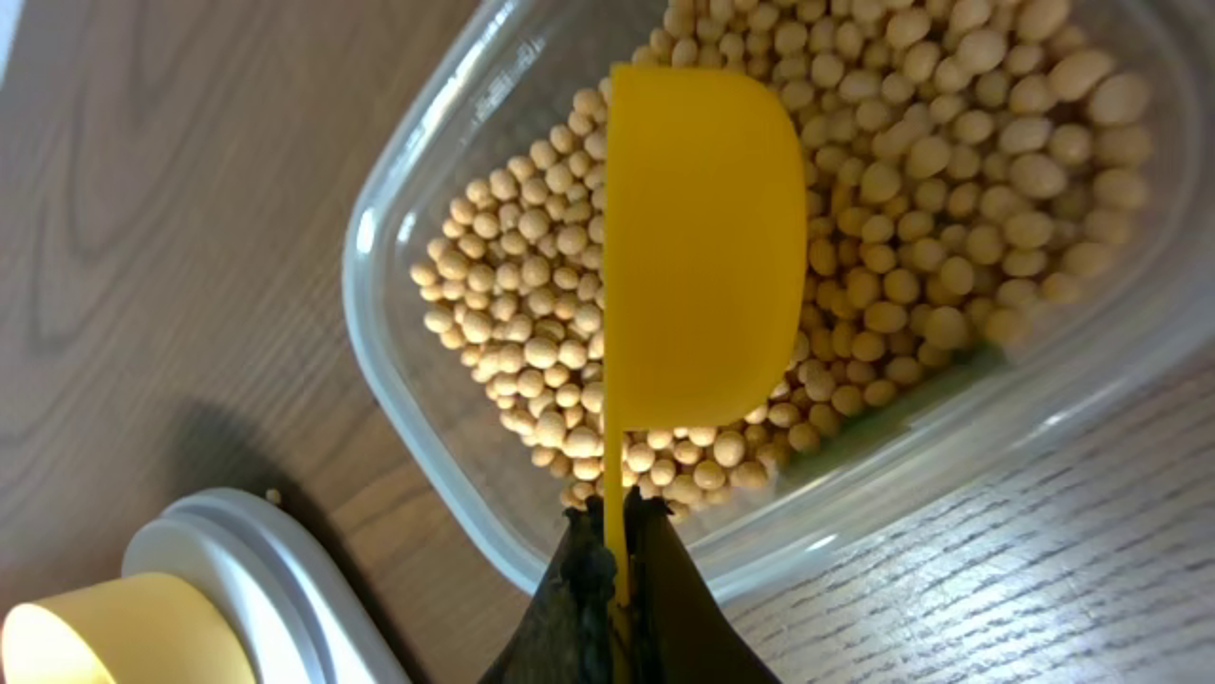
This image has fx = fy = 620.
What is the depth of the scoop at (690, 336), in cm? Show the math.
Physical span ≈ 3.1 cm
Edge pixels: (606, 336), (794, 336)
Span in pixels = 794 - 606 = 188 px
Distance from the camera = focal length · physical span / span in pixels = 620 · 3.1 / 188 = 10.2 cm
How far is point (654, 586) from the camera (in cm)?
6.8
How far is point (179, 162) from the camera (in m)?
0.285
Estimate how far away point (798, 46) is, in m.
0.124
